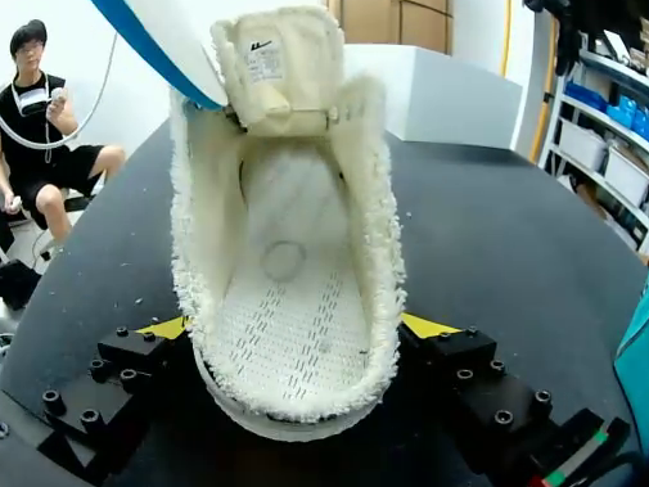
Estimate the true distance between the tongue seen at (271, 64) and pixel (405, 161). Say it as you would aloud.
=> Twenty-one centimetres.
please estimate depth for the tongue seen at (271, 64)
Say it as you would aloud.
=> Thirteen centimetres.
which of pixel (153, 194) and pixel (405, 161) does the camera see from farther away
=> Pixel (405, 161).
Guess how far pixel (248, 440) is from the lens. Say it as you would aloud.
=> Eight centimetres.
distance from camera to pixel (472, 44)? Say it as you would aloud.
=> One hundred nine centimetres.
